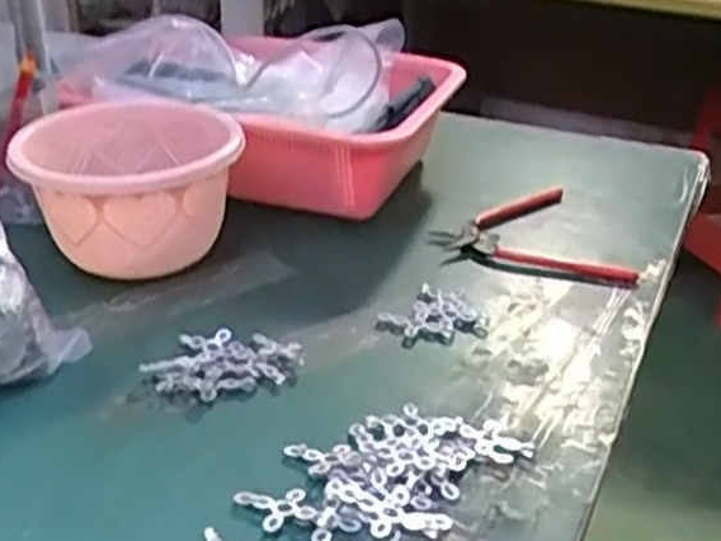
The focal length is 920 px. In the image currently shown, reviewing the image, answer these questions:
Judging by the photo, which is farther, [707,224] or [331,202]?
[707,224]

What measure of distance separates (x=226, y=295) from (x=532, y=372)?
0.687 feet

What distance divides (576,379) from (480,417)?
7.1 cm

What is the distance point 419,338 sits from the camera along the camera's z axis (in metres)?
0.558

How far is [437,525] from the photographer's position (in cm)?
41.7

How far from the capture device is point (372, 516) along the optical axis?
41.7cm

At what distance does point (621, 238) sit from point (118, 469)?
40.3 cm

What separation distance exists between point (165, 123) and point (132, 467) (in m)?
0.276

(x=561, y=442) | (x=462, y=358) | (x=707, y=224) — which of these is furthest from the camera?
(x=707, y=224)

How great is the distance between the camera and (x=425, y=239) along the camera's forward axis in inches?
26.29

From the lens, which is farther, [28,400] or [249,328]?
[249,328]

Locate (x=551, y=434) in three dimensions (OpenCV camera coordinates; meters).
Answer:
(0.099, 0.085, 0.476)

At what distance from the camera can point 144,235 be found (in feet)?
1.899

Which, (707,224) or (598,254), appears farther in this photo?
(707,224)

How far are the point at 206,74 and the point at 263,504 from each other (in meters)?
0.382

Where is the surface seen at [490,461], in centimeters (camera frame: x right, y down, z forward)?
(6.5, 9.5, 45.5)

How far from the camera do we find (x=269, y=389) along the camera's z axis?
0.513 m

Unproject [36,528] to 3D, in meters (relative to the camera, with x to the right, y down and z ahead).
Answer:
(-0.149, 0.119, 0.425)

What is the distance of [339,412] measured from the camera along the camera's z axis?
493 millimetres

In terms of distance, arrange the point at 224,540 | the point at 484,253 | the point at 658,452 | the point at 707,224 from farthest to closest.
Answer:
1. the point at 707,224
2. the point at 658,452
3. the point at 484,253
4. the point at 224,540

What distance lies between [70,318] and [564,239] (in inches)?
14.19

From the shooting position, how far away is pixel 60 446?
475mm

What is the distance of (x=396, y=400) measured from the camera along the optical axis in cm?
50.0
